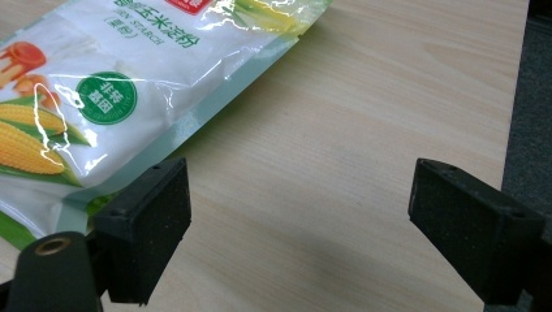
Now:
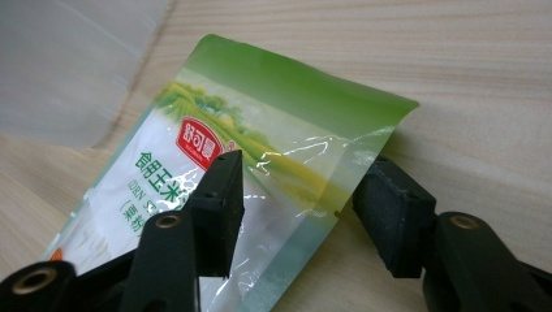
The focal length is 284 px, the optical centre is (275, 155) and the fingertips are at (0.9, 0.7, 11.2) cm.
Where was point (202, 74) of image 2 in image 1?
out of view
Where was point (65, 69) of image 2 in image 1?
out of view
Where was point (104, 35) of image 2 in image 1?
out of view
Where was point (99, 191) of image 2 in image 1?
[72, 10]
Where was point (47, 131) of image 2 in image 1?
out of view
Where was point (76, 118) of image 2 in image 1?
out of view
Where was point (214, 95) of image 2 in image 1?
out of view
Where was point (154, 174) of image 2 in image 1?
[140, 8]
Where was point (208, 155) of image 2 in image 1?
[197, 3]
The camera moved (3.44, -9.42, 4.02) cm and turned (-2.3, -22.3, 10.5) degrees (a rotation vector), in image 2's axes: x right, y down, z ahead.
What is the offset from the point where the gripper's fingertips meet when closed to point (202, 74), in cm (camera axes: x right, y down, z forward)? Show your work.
Same point in image 1: out of view, so can't triangulate
Estimated depth ≈ 15.1 cm
Right of the camera = (x − centre x) × depth ÷ focal length = (202 − 275) × 15.1 ÷ 284 = -3.9 cm
Down from the camera = (y − centre y) × depth ÷ focal length = (74 − 155) × 15.1 ÷ 284 = -4.3 cm
Offset = (right, down, depth) − fingertips = (-3.9, -4.3, 15.1) − (0.9, 0.7, 11.2) = (-4.8, -5.0, 3.9) cm
Between the fingers? no
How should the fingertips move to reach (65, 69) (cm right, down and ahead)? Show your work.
Same point in image 1: out of view, so can't triangulate
Estimated depth ≈ 17.5 cm
Right of the camera ≈ -13.1 cm
Down from the camera ≈ -5.4 cm
Offset = (right, down, depth) − fingertips = (-13.1, -5.4, 17.5) − (0.9, 0.7, 11.2) = (-14.0, -6.1, 6.3) cm
Between the fingers? no
